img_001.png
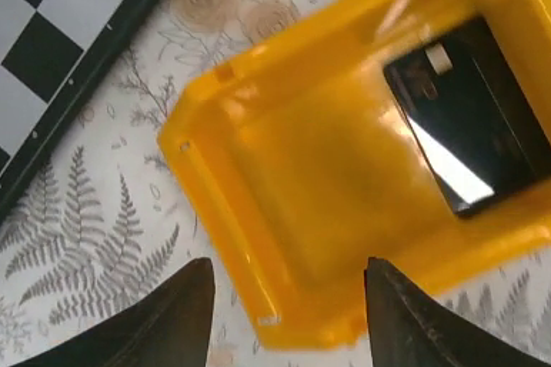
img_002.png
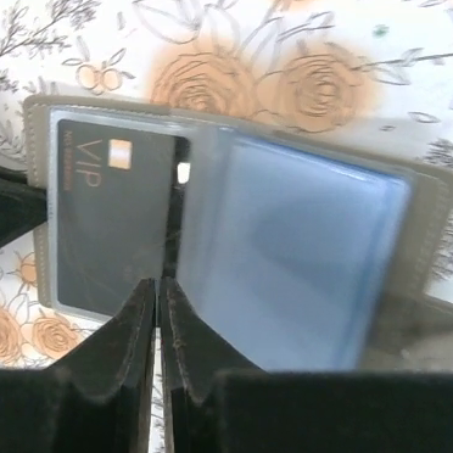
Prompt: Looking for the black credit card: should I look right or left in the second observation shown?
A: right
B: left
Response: B

